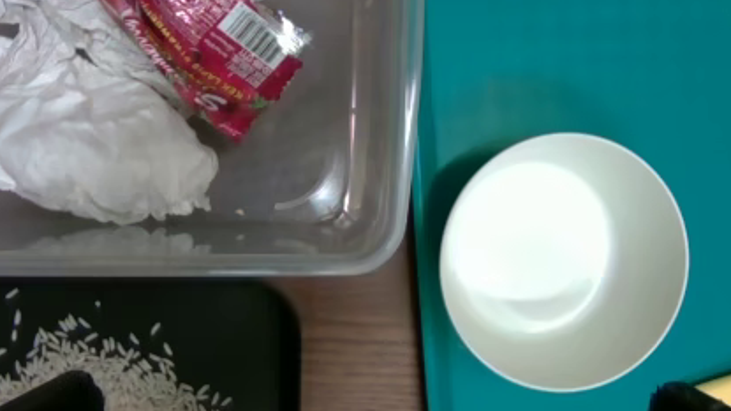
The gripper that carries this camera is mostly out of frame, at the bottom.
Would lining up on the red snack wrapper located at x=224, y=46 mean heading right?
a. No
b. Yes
a
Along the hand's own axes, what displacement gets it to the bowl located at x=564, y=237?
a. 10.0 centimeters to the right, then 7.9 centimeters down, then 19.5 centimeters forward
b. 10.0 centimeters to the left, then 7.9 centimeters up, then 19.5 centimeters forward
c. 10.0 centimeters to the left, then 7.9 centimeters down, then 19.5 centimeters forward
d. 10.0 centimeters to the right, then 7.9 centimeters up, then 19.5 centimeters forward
a
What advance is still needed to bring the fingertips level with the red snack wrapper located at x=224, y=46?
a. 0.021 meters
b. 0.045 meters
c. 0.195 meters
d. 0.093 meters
c
